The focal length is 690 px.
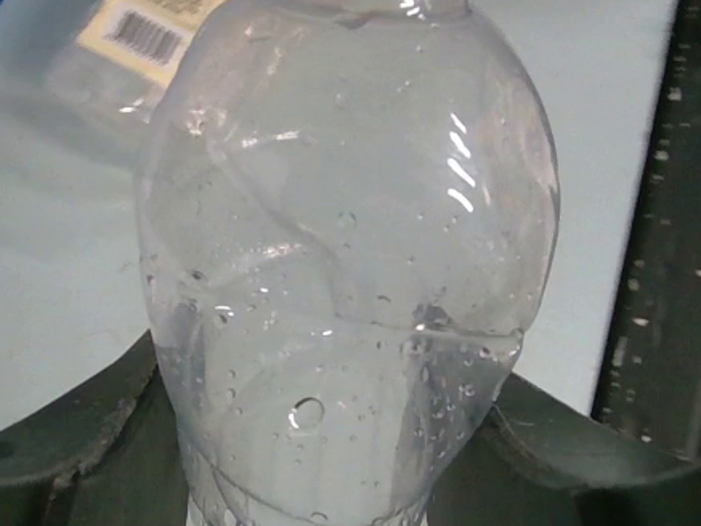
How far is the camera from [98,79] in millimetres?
285

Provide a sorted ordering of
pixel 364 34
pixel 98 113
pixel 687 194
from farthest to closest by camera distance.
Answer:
pixel 687 194
pixel 98 113
pixel 364 34

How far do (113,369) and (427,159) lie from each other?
0.057 meters

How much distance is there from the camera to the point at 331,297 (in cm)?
8.2

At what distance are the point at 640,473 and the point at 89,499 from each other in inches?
2.10

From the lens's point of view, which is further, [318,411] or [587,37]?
[587,37]

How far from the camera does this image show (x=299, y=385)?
0.084 m

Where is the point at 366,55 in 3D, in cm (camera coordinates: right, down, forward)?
(0.2, -2.4, 7.9)

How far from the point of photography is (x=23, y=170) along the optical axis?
1.200 feet

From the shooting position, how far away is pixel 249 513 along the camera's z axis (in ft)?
0.294

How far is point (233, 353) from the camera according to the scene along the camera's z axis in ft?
0.278

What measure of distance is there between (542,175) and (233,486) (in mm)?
295

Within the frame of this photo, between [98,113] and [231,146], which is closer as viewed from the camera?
[231,146]

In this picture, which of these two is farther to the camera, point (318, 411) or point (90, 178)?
point (90, 178)

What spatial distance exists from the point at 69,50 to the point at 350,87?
25.0cm

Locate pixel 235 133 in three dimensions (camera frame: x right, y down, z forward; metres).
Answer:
(-0.014, -0.016, 0.082)

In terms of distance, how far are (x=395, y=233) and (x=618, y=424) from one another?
29.1 centimetres

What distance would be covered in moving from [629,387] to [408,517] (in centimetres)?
27.5

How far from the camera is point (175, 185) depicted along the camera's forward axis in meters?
0.085

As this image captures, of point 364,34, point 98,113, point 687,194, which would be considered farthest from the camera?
point 687,194

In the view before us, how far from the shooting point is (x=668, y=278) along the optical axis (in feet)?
1.116

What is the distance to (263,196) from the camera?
81mm

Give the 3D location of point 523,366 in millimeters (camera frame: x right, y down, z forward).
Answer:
(84, 50, 342)
